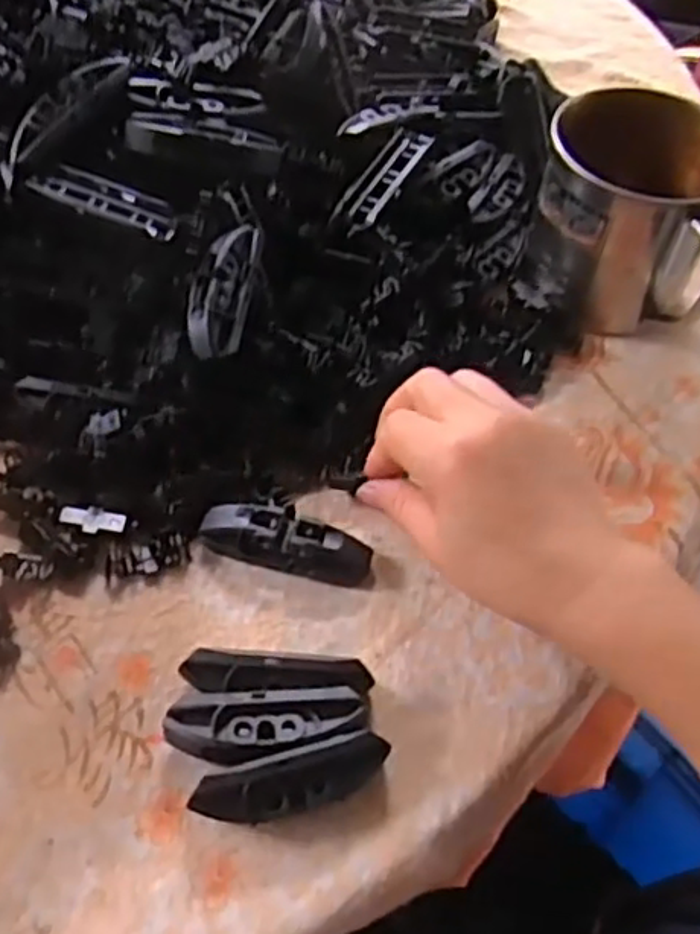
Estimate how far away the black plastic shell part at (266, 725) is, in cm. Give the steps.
Edge pixels: (162, 730), (369, 721)
True size ~ 7.5 cm
Apparent size = sqrt((369 - 162)**2 + (730 - 721)**2) = 207 px
Focal length ~ 870 px
Distance = focal length * true size / apparent size = 870 * 7.5 / 207 = 31.5 cm
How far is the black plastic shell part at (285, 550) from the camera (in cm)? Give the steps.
Edge pixels: (203, 518), (372, 561)
True size ~ 7.4 cm
Apparent size = sqrt((372 - 203)**2 + (561 - 518)**2) = 174 px
Distance = focal length * true size / apparent size = 870 * 7.4 / 174 = 37.0 cm
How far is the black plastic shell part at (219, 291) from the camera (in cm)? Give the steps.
Edge pixels: (242, 224), (205, 360)
True size ~ 6.3 cm
Apparent size = sqrt((242 - 205)**2 + (360 - 224)**2) = 141 px
Distance = focal length * true size / apparent size = 870 * 6.3 / 141 = 38.9 cm
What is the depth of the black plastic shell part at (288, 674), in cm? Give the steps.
Edge pixels: (178, 670), (369, 671)
True size ~ 7.2 cm
Apparent size = sqrt((369 - 178)**2 + (671 - 670)**2) = 191 px
Distance = focal length * true size / apparent size = 870 * 7.2 / 191 = 32.8 cm
